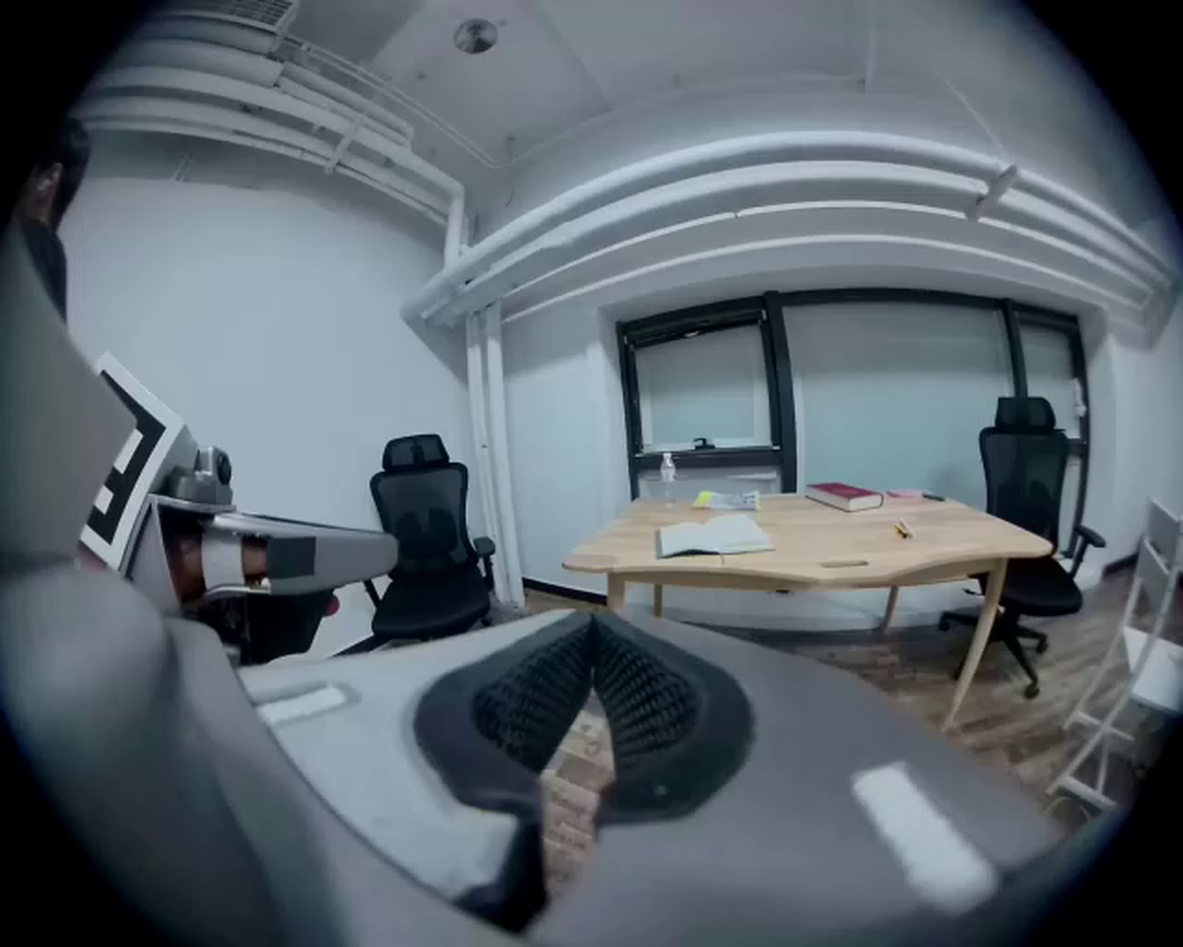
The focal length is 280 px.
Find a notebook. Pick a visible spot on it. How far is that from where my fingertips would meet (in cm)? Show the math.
Where the fingertips would meet: pixel (575, 603), depth ≈ 10.7 cm
Notebook: pixel (725, 533), depth ≈ 73.4 cm
Ahead = object depth - fingertip depth = 73.4 - 10.7 = 62.7 cm
Right of the fingertips ≈ 38.0 cm
Down from the fingertips ≈ 12.0 cm
Total distance = sqrt(ahead^2 + right^2 + down^2) = sqrt(62.7^2 + 38.0^2 + 12.0^2) = 74.3 cm
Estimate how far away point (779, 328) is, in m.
1.258
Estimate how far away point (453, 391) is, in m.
1.847
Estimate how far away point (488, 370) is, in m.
1.574
